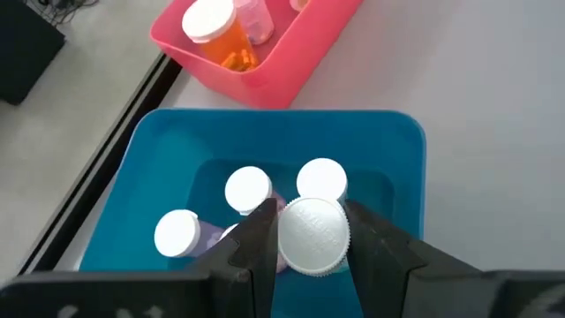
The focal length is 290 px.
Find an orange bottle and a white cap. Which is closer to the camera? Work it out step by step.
Orange bottle: pixel (213, 27), depth ≈ 21.6 cm
White cap: pixel (314, 234), depth ≈ 9.6 cm
Comparison: 9.6 < 21.6
Answer: white cap
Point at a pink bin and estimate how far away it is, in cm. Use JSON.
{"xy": [263, 87], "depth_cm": 20.7}
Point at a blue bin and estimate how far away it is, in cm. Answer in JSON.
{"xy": [191, 144], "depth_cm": 23.2}
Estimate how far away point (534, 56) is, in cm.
20.8
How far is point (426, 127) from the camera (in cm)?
21.0
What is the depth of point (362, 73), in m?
0.243
